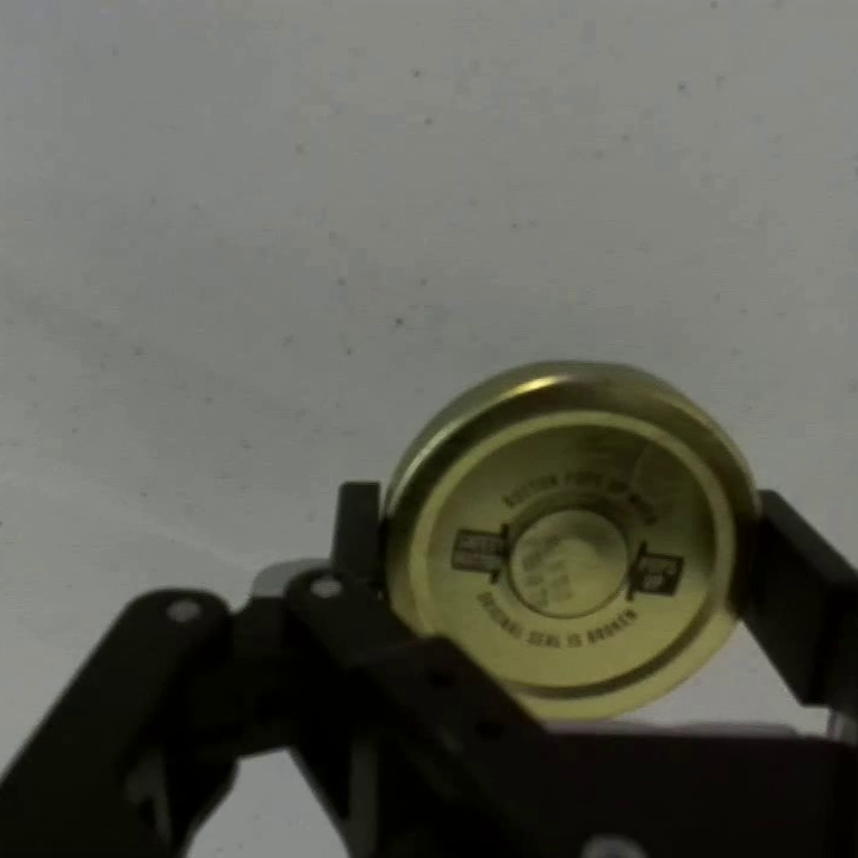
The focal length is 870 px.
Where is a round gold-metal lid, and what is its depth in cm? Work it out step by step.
Location: (572, 508)
Edge pixels: (428, 427), (726, 637)
Span in the image = √((726 - 428)² + (637 - 427)²) = 365 px
True span ≈ 6.4 cm
Depth = focal length · true span / span in the image = 870 · 6.4 / 365 = 15.3 cm
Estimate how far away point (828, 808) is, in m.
0.084
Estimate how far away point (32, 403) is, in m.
0.187
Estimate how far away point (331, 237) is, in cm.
17.7
